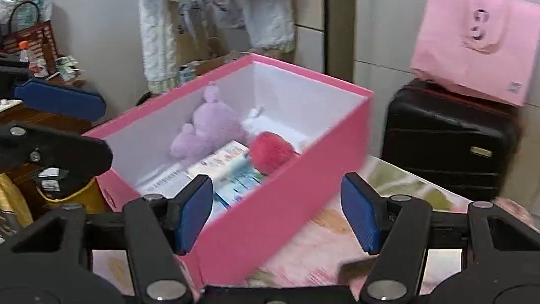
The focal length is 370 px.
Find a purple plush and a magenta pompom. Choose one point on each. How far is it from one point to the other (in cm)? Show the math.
Purple plush: at (210, 127), depth ≈ 48.2 cm
Magenta pompom: at (272, 152), depth ≈ 42.7 cm
Difference across the image ≈ 8.5 cm
Depth difference = 48.2 − 42.7 = 5.5 cm
Distance = √(difference across the image² + depth difference²) = √(8.5² + 5.5²) = 10.1 cm
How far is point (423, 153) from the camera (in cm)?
90.7
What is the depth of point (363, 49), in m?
1.16
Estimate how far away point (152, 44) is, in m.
1.12
